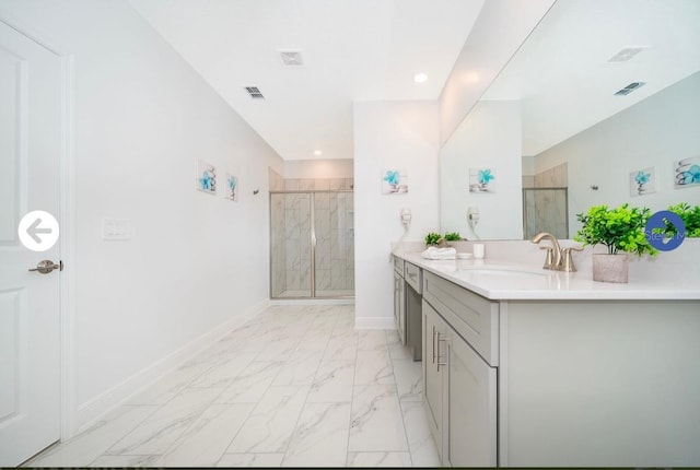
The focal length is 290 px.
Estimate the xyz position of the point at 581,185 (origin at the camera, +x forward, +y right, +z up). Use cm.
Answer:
(124, 99, 21)

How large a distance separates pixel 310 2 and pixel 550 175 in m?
1.84

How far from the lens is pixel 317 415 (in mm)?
1612

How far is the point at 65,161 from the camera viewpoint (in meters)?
1.48

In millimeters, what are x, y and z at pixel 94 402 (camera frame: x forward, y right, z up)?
(1598, -1403, -922)

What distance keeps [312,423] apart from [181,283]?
161 cm

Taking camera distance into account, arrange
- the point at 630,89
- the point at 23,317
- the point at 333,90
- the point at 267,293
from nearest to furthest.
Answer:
the point at 630,89
the point at 23,317
the point at 333,90
the point at 267,293

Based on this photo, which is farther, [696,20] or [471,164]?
[471,164]

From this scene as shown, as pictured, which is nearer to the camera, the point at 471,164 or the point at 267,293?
the point at 471,164

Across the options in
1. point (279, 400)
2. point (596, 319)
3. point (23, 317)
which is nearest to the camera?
point (596, 319)

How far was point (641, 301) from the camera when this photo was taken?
74 cm

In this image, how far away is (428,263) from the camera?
165 centimetres

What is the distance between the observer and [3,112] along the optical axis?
1236 mm

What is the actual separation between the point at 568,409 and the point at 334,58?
8.98 feet

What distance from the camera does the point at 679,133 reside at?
88cm

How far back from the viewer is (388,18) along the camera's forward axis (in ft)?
6.76

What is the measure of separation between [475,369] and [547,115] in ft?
4.35

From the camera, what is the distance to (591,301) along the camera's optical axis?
747 mm

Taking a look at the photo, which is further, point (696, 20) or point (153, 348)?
point (153, 348)

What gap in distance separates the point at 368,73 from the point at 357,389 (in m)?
2.68

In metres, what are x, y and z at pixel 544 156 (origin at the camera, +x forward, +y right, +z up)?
(1.48, 0.99, 0.40)

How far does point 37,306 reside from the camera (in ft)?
4.44

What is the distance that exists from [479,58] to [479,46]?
8cm
